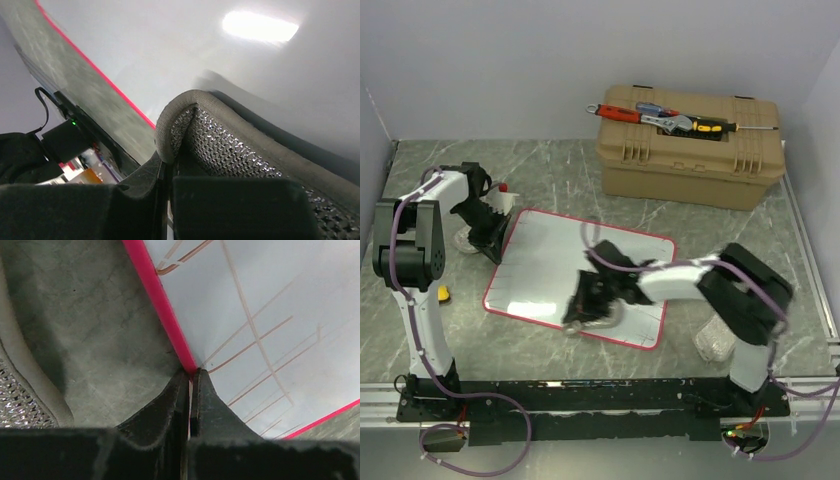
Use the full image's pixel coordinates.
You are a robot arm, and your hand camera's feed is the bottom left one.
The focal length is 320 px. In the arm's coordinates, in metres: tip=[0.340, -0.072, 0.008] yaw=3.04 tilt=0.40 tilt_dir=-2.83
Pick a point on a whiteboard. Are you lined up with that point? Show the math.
Whiteboard: at (350, 269)
Spot straight below the gripper: (190, 369)
Error right in the image ≈ 0.077 m
Error up in the image ≈ 0.039 m
Image right, in the arm's axes = (cos(yaw), sin(yaw)) = (cos(3.04), sin(3.04)) = (-0.995, 0.101)
Image up, in the arm's axes = (-sin(yaw), cos(yaw)) = (-0.101, -0.995)
Move = error right × image right + error up × image up = 0.077 × (-0.995, 0.101) + 0.039 × (-0.101, -0.995) = (-0.081, -0.031) m
Goal = tip + move = (0.340, -0.072) + (-0.081, -0.031) = (0.259, -0.103) m
Distance to move = √((-0.081)² + (-0.031)²) = 0.087 m
Lined up (within 0.02 m)? 0.087 ≥ 0.02, so no
